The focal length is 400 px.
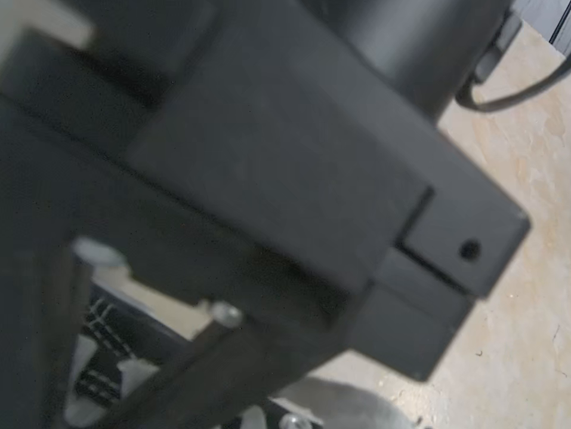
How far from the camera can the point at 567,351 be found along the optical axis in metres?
0.228

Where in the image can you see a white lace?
(367, 426)

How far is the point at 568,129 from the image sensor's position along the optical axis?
1.155ft

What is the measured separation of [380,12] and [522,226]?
3.5cm

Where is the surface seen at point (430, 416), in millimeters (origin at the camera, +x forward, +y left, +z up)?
(187, -71, -94)

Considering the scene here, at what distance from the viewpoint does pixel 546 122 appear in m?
0.342

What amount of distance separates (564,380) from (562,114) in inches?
10.69

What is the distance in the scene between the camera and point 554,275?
0.836ft

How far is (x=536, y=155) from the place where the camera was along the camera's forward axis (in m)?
0.313

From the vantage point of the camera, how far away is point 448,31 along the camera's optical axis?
0.199 feet

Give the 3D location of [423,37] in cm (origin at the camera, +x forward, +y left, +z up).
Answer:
(5.9, -2.1, 2.6)

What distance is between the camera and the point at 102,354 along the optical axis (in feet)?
0.437

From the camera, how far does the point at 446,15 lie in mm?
59
